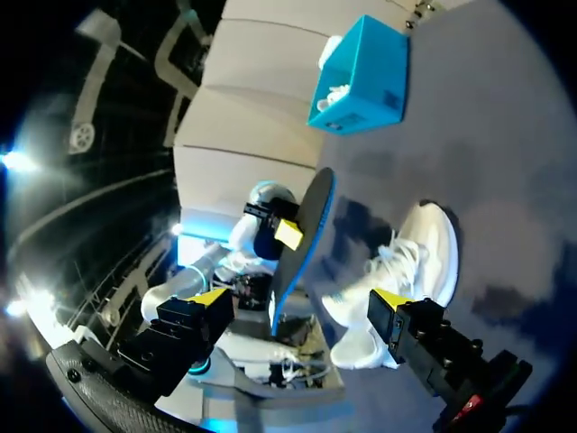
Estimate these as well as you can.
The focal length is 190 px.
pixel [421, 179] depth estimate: 0.285 meters
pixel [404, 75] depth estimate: 0.302 meters
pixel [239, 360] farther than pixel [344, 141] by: 1.363 meters
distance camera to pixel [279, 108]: 1.574 meters
